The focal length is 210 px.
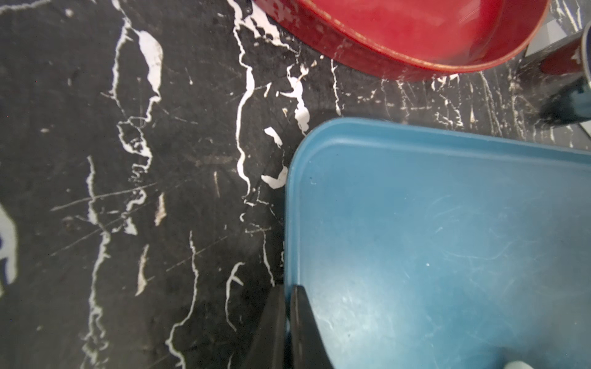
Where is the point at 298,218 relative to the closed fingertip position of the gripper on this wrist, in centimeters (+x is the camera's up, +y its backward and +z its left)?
(3.3, -0.6, -0.4)

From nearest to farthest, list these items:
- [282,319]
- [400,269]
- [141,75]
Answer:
[282,319], [141,75], [400,269]

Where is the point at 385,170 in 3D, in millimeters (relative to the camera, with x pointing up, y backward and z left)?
(5, -120, -56)

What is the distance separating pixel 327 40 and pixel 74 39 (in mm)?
112

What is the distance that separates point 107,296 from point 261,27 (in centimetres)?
13.5

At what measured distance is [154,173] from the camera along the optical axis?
8.9 cm

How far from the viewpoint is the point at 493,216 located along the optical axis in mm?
138

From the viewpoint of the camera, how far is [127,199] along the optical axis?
8.5 cm

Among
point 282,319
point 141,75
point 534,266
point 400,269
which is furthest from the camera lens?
point 534,266

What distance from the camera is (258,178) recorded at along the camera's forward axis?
0.333ft

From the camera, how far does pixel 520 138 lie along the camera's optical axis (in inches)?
6.58

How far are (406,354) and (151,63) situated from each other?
0.604 feet

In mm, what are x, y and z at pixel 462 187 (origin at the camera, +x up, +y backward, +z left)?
(-4, -134, -113)

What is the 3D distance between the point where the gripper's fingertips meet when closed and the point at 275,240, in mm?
25

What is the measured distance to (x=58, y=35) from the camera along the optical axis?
0.274 ft

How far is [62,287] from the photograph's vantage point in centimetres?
7.7

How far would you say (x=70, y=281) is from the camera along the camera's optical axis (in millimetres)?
77

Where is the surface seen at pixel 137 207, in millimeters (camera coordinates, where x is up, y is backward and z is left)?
(-11, -86, 63)

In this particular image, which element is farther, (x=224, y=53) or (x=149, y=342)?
(x=224, y=53)

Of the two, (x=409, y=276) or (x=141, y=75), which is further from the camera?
(x=409, y=276)

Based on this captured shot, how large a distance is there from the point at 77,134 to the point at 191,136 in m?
0.042

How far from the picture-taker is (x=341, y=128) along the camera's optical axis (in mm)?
111

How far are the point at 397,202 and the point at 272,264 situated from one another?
78 millimetres

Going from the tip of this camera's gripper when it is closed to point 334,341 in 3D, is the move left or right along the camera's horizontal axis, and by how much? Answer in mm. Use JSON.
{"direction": "right", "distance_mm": 22}

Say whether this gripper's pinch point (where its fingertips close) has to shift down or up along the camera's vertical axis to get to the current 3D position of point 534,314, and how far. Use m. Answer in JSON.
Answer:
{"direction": "down", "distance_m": 0.032}

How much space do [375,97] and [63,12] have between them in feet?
0.504

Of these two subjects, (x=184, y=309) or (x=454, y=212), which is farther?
(x=454, y=212)
